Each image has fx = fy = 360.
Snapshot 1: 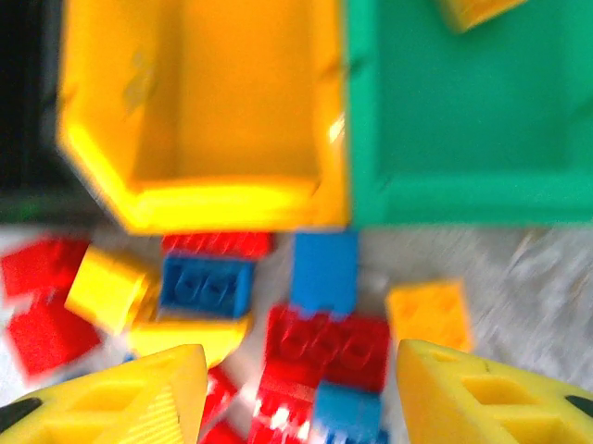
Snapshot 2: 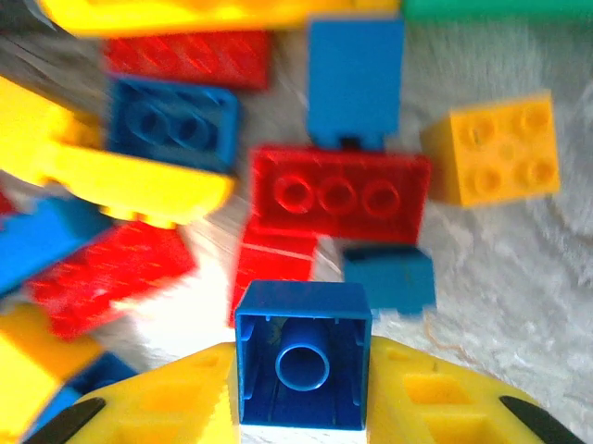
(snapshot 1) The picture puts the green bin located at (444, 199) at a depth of 16.0cm.
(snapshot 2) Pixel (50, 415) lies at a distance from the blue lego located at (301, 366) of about 12.4cm.
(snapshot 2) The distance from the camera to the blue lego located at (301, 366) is 8.8cm.
